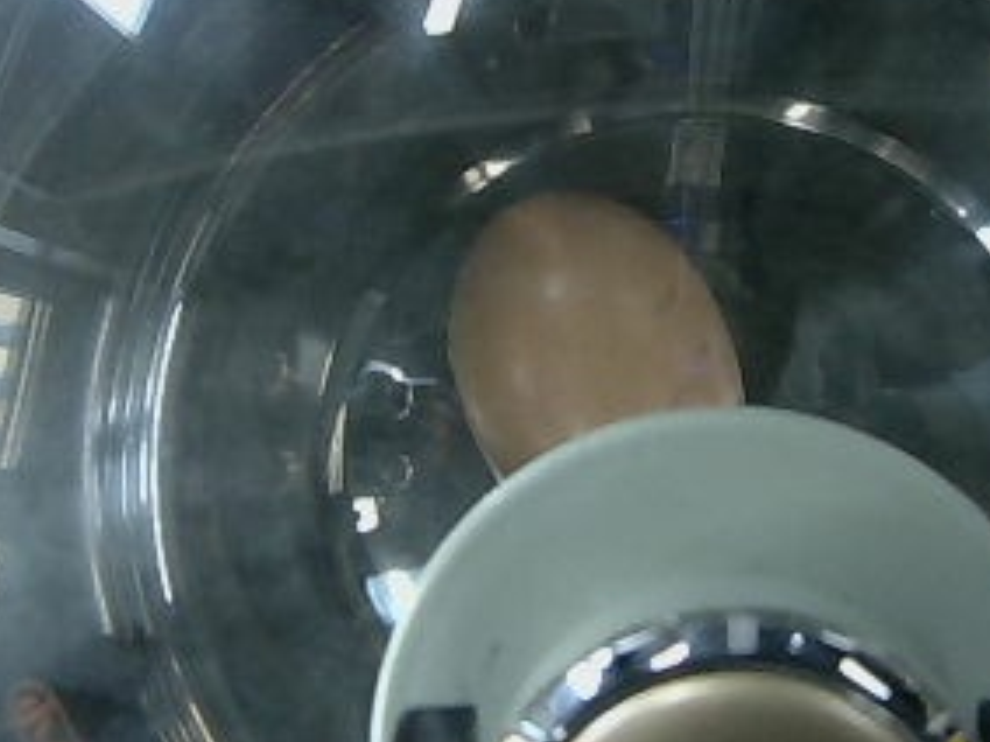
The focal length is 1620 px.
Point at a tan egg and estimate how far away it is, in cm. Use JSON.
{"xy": [582, 320], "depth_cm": 24.9}
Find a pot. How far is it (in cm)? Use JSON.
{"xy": [141, 138], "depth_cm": 21.7}
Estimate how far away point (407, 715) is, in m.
0.152
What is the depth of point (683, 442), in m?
0.157
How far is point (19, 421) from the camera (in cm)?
21.8
